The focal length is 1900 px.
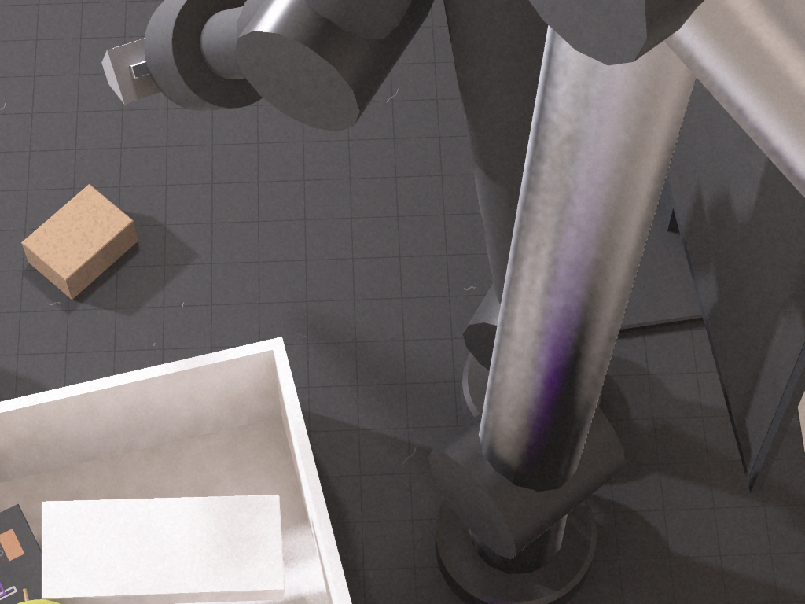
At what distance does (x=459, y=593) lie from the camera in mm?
1425

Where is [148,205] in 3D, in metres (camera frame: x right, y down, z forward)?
(-0.214, -0.081, 1.602)

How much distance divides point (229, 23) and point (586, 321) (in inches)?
12.89

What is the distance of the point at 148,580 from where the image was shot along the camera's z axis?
1.353 metres

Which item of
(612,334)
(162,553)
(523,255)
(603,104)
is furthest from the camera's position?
(162,553)

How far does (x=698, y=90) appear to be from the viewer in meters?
1.370

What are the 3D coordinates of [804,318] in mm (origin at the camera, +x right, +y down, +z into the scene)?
(251, 10, 1187)

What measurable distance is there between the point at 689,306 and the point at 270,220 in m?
0.356

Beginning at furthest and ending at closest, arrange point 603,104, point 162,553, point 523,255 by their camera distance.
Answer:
point 162,553, point 523,255, point 603,104

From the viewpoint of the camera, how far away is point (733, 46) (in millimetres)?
757

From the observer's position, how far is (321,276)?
157.0cm

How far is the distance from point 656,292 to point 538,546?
11.17 inches

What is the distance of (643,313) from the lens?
1.543 metres

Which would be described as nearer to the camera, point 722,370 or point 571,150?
point 571,150

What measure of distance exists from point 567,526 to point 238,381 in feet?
0.889

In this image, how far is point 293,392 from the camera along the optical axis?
4.550 ft

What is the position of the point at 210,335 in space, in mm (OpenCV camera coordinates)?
(-156, 27, 1544)

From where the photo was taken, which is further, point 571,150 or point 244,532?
point 244,532

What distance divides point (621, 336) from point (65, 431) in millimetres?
452

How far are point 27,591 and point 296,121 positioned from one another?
1.616 ft

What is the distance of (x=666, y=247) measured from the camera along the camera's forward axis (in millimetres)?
1573

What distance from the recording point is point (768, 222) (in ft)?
4.060

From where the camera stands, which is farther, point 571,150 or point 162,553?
point 162,553
